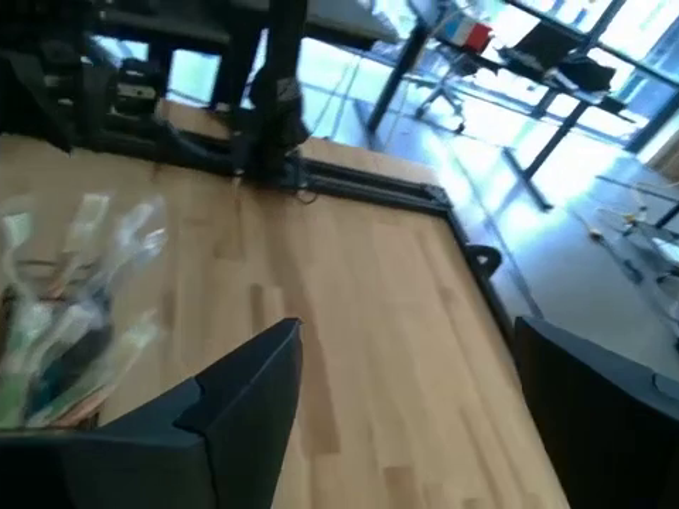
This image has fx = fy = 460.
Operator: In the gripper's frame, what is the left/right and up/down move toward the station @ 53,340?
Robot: left by 21.8 centimeters / down by 10.0 centimeters
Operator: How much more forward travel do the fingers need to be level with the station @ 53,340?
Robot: 15.8 centimeters
